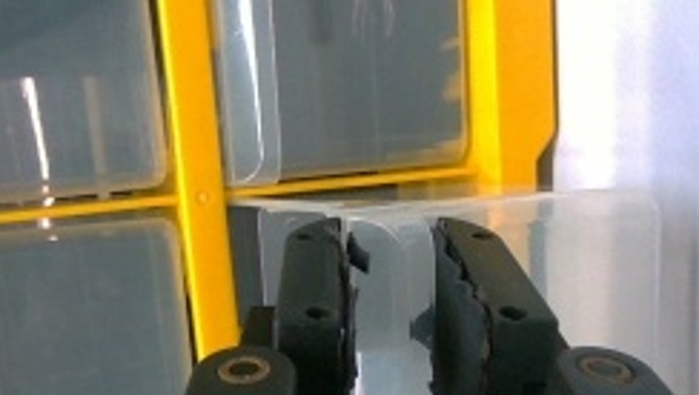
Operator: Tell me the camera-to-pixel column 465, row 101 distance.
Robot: Roughly 202 mm.
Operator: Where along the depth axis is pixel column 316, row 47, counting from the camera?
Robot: It's about 179 mm away.
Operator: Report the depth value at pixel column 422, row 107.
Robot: 196 mm or so.
